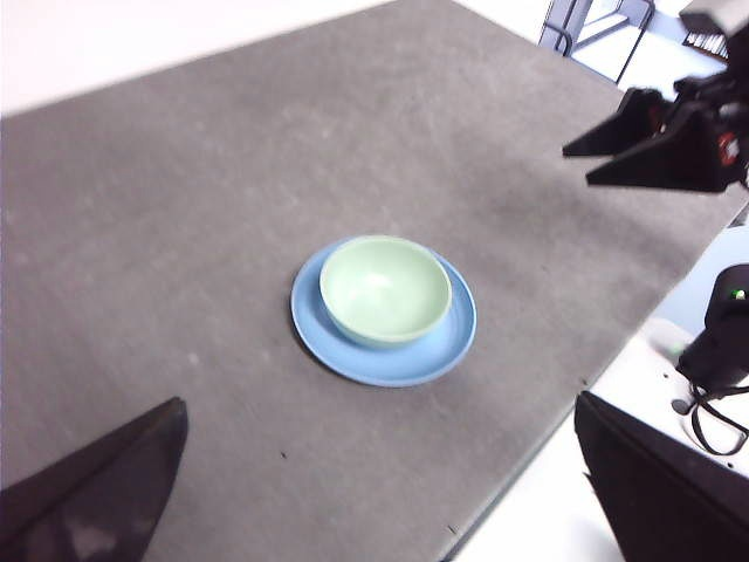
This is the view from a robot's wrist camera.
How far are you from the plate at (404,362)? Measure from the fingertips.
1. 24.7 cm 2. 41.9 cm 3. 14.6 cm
2
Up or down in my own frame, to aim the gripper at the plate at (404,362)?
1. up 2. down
2
